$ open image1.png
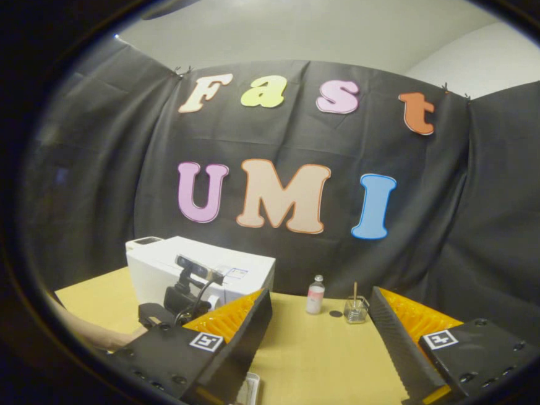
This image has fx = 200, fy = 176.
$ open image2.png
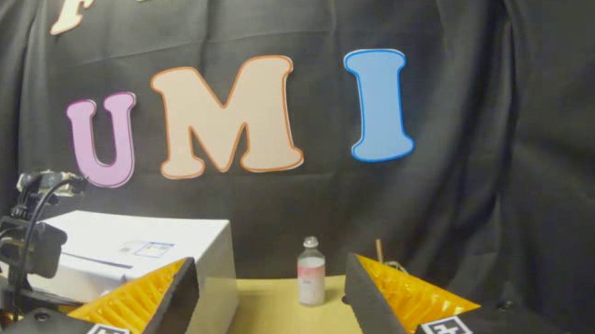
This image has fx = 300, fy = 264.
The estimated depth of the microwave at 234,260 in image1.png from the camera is 63.0 cm.
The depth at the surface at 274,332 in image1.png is 53.1 cm.
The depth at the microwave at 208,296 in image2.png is 40.6 cm.
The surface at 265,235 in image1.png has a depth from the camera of 83.1 cm.
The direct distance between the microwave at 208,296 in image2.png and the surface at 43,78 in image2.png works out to 106.0 cm.
